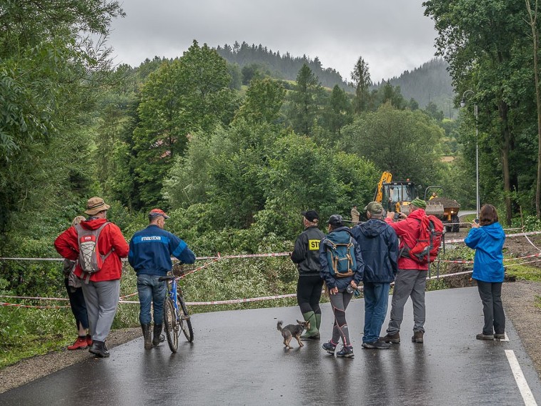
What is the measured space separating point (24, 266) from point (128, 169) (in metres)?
51.5

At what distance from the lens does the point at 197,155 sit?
185ft

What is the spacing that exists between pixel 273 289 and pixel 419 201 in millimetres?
14024

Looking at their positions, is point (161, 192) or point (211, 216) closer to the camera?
point (211, 216)

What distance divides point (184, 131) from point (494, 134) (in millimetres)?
28514

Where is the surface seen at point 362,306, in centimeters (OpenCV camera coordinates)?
(193, 217, 1637)

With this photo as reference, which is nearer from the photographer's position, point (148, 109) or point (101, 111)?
point (101, 111)

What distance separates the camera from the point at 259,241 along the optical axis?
35.7 meters

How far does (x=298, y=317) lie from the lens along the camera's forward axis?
1452cm

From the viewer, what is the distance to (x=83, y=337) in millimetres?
11091

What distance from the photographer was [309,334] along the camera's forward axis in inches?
452

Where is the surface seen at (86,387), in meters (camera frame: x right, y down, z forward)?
(-1.97, 1.97, 8.39)

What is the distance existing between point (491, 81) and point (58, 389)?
4087cm

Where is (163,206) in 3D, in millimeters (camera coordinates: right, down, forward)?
(-8798, 264, 64247)

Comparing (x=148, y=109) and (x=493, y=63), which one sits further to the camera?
(x=148, y=109)

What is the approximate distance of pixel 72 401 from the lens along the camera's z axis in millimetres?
7691

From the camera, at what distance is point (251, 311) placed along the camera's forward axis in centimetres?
1643

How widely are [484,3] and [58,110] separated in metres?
34.7

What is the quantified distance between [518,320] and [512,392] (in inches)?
212

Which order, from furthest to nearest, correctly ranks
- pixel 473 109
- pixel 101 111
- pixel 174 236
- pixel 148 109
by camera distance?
pixel 148 109, pixel 473 109, pixel 101 111, pixel 174 236

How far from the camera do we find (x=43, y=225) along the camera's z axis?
17.5m

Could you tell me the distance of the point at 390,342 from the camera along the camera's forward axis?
10.8 metres

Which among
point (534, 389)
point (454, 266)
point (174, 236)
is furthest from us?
point (454, 266)
